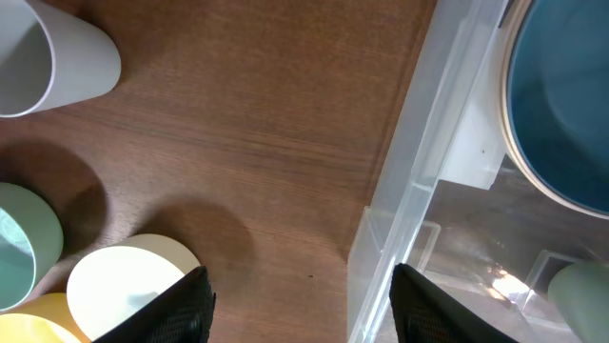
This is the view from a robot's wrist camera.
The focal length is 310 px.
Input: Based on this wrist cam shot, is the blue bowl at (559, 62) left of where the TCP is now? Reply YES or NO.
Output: NO
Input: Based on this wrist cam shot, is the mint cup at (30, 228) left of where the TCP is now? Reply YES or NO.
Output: YES
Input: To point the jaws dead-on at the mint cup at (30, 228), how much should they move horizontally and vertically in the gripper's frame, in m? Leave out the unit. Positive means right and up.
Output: -0.235, -0.087
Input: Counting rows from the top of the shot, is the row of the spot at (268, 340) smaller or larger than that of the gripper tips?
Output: larger
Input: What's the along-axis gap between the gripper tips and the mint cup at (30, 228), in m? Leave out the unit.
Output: 0.143
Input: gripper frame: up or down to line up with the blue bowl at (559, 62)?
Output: up
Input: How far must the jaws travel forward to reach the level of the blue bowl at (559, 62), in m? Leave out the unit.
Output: 0.174
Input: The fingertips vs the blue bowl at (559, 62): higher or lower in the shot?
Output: lower
